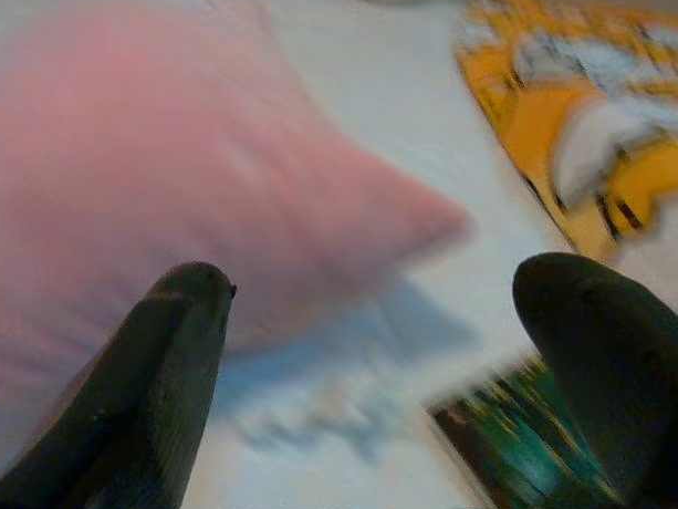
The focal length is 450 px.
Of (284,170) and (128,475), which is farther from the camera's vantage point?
(284,170)

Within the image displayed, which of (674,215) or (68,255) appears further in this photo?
(674,215)

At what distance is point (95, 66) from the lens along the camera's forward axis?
20.7 cm

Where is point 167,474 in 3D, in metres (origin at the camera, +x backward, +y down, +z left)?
(-0.068, 0.034, 0.026)

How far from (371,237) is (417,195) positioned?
0.113 ft

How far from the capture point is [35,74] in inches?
8.23

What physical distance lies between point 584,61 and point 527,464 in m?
0.674

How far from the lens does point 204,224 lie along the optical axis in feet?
0.577

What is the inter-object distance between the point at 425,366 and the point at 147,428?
214mm

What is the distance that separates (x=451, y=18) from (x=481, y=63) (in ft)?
1.013

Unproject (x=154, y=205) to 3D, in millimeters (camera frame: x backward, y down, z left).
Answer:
(-171, -19, 70)

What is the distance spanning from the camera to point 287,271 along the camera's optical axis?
191 mm

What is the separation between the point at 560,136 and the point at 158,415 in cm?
42.4

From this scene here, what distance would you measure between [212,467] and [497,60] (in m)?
0.574

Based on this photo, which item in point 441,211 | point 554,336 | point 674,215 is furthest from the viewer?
point 674,215

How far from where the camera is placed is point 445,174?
0.429 meters

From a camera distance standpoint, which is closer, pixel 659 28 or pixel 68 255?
pixel 68 255

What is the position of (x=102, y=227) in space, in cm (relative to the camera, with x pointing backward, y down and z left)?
(-16.8, -1.0, 8.9)

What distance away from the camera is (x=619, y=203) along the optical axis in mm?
324

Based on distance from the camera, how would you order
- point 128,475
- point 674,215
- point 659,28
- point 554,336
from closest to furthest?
point 128,475
point 554,336
point 674,215
point 659,28

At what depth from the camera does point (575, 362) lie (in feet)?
0.271

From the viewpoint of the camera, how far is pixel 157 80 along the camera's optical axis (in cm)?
20.1

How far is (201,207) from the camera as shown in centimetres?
17.6
